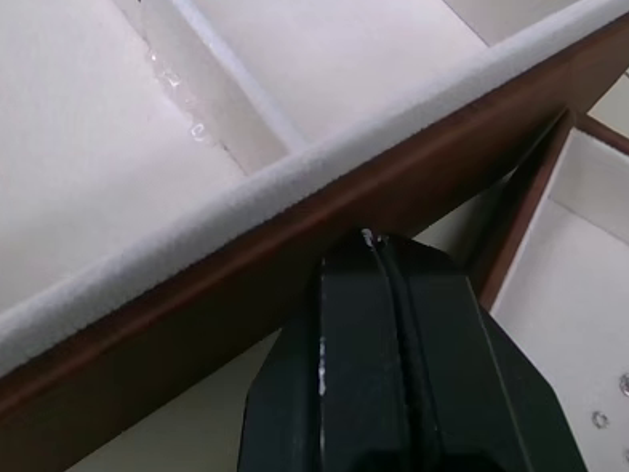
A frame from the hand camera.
The camera sees the spot at pixel [600, 53] at a depth of 12.2 cm.
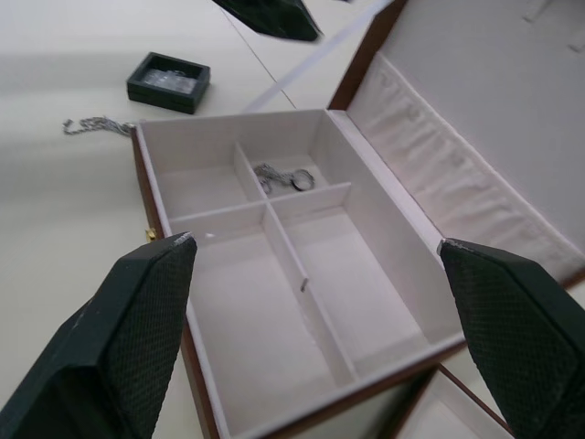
The camera sees the spot at pixel [532, 148] at a depth of 20.6 cm.
